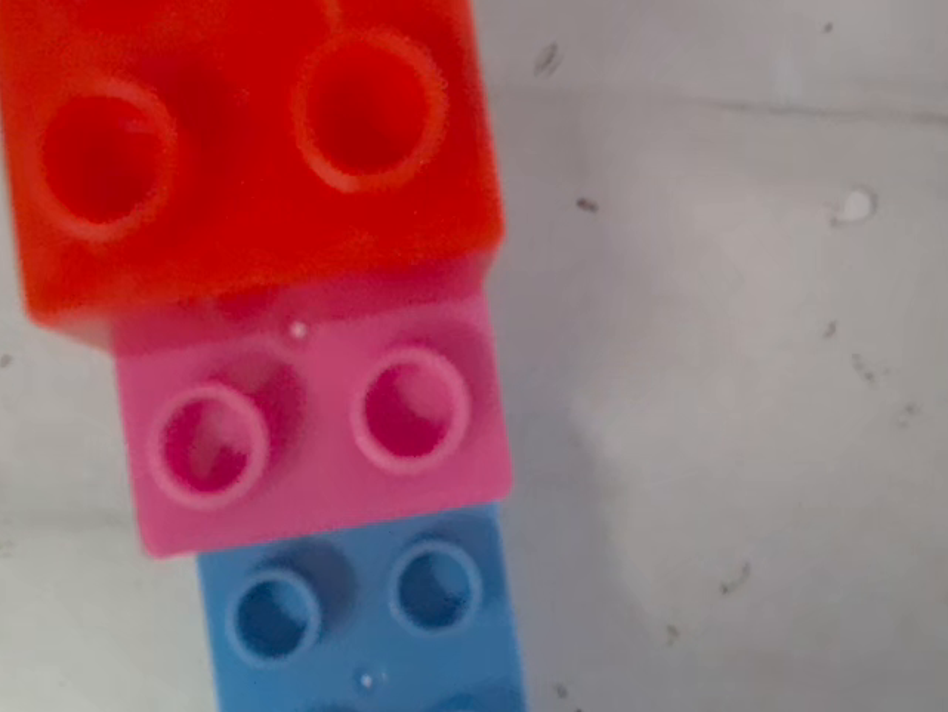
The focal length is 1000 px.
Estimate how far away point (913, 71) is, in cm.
12.4
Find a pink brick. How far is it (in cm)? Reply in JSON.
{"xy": [311, 407], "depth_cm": 8.2}
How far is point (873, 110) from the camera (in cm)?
12.4
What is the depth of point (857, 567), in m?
0.122
